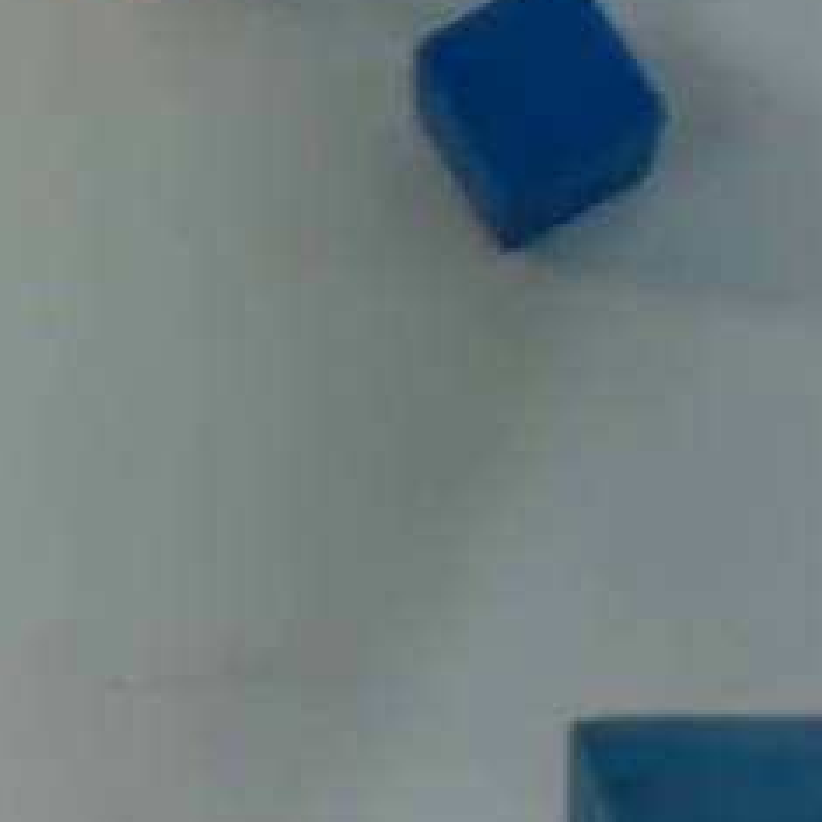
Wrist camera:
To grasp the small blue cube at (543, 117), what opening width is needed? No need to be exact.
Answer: I'd estimate 3cm.
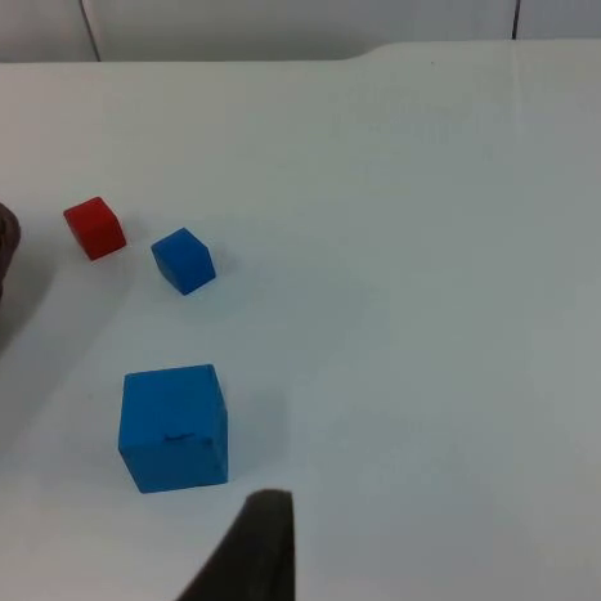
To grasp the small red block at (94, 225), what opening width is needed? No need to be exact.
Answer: I'd estimate 3cm.
